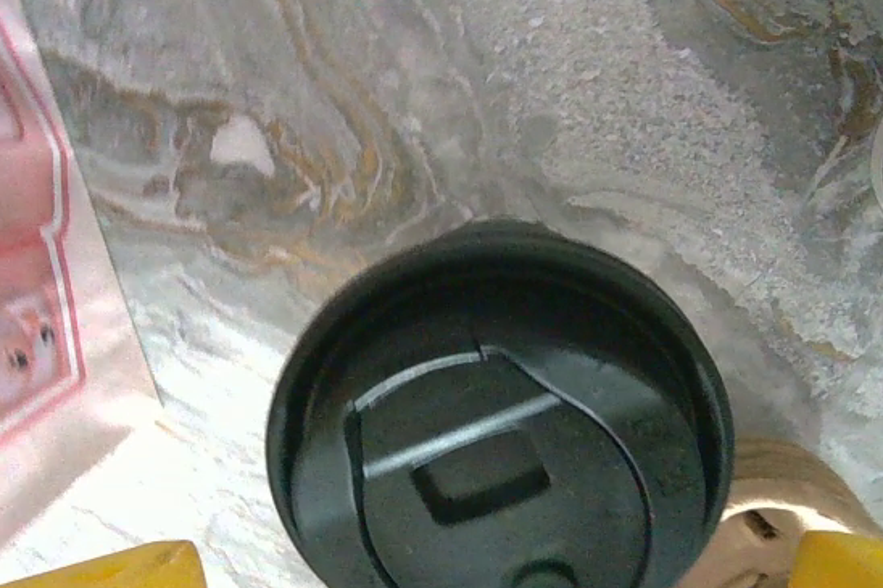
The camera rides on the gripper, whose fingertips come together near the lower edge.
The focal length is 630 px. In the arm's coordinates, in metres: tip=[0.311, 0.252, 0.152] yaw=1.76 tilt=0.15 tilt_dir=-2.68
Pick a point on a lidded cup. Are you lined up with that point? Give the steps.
Lidded cup: pixel (498, 482)
Going straight down, the gripper lands at: (501, 520)
Gap right in the image ≈ 0.000 m
Gap up in the image ≈ 0.007 m
Image right, in the arm's axes = (cos(yaw), sin(yaw)) = (cos(1.76), sin(1.76)) = (-0.188, 0.982)
Image up, in the arm's axes = (-sin(yaw), cos(yaw)) = (-0.982, -0.188)
Move = gap right × image right + gap up × image up = 0.000 × (-0.188, 0.982) + 0.007 × (-0.982, -0.188) = (-0.007, -0.001) m
Goal = tip + move = (0.311, 0.252) + (-0.007, -0.001) = (0.304, 0.251) m
Length of the move = √((-0.007)² + (-0.001)²) = 0.007 m
Lined up (within 0.02 m)? 0.007 < 0.02, so yes
